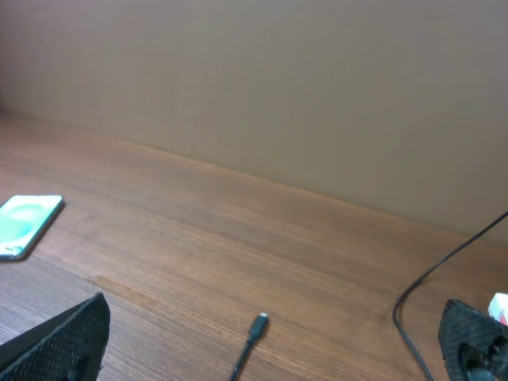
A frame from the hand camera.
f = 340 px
**how far ahead of the gripper tips is the phone along its axis
I need it in mm. Tell me briefly.**
255 mm.

**Is the phone to the gripper's left or to its right? Tell me briefly.**
Left, judging by the image.

